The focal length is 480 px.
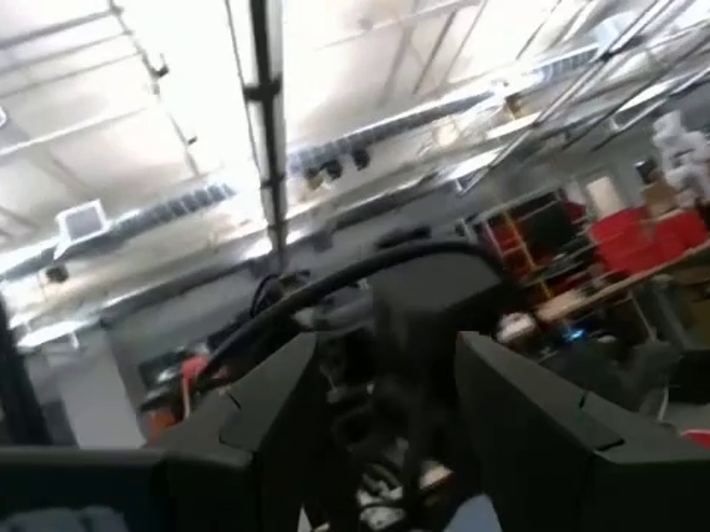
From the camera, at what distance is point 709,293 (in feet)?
10.62

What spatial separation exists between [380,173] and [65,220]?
2777mm

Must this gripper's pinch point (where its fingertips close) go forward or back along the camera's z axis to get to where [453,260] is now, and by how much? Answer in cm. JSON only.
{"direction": "forward", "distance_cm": 14.7}

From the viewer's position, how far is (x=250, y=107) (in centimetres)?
211.6

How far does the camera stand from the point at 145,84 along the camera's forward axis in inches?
106.50

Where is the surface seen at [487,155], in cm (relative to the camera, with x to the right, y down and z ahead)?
(137.2, -114.7, 504.3)

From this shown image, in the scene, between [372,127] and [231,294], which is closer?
[372,127]

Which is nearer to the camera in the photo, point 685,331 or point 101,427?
point 685,331

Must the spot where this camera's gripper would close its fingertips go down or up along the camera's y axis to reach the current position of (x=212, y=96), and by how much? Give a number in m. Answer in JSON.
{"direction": "up", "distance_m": 1.095}

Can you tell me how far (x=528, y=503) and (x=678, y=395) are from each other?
3.21 metres

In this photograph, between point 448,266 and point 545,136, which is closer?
point 448,266

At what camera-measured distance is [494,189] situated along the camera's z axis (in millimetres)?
5080

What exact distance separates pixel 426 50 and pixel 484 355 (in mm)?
3829

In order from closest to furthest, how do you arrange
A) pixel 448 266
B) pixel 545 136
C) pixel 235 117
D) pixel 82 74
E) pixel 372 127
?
pixel 448 266 → pixel 82 74 → pixel 235 117 → pixel 372 127 → pixel 545 136

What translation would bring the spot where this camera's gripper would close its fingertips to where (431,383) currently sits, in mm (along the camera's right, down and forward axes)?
(33, 43, 144)

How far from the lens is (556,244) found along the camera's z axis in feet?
12.87

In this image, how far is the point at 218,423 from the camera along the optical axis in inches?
2.50

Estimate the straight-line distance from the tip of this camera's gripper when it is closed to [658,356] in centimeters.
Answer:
22.9

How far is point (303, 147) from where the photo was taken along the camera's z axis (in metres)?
3.69

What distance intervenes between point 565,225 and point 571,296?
131.6cm

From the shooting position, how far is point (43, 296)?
3998 millimetres

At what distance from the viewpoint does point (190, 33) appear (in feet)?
8.20

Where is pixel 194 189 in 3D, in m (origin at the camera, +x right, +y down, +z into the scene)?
(-1.189, -0.563, 3.504)

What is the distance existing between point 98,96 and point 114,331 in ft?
8.27

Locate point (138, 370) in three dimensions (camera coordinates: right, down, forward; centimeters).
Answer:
(-202.3, 97.2, 438.0)

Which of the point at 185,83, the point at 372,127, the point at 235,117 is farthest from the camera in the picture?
the point at 372,127

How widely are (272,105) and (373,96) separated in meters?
1.86
